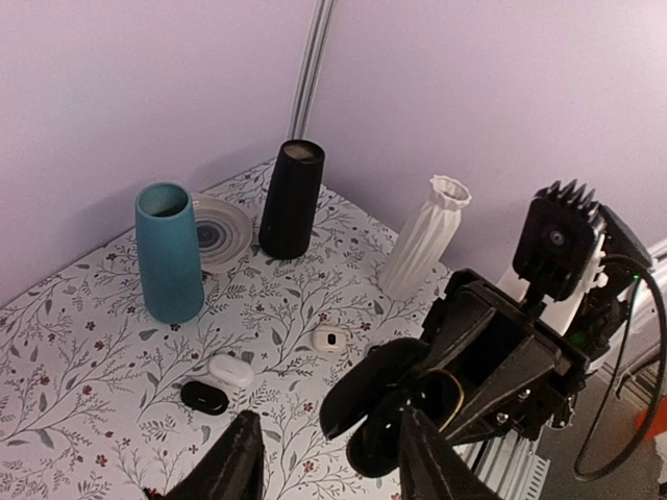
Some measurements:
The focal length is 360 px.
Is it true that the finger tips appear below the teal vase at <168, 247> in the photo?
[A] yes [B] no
[A] yes
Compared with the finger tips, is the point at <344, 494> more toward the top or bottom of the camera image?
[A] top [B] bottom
[B] bottom
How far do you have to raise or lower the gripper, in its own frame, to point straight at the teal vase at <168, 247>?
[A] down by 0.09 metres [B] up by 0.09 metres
[A] down by 0.09 metres
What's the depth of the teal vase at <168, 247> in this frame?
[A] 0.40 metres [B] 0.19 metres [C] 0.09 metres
[A] 0.40 metres
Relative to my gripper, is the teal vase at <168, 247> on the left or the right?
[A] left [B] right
[A] left
